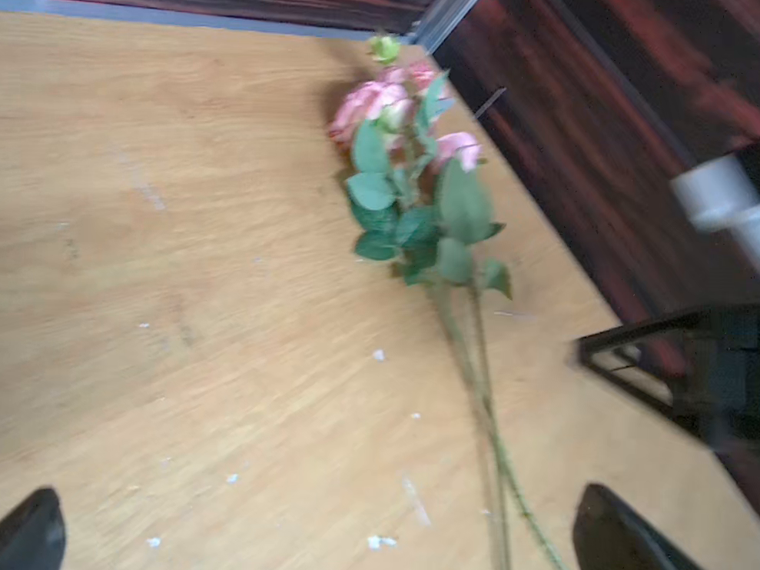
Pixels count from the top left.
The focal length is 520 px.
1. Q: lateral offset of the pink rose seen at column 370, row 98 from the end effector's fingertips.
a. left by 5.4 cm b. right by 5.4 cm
b
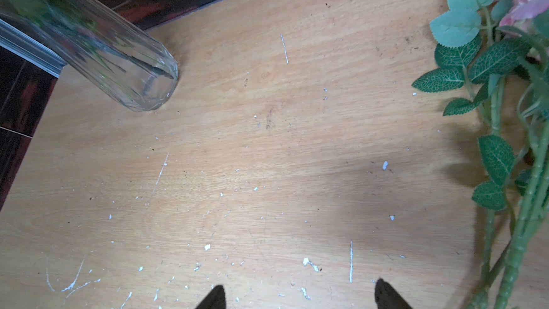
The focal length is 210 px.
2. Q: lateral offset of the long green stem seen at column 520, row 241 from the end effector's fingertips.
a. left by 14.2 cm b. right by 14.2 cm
b
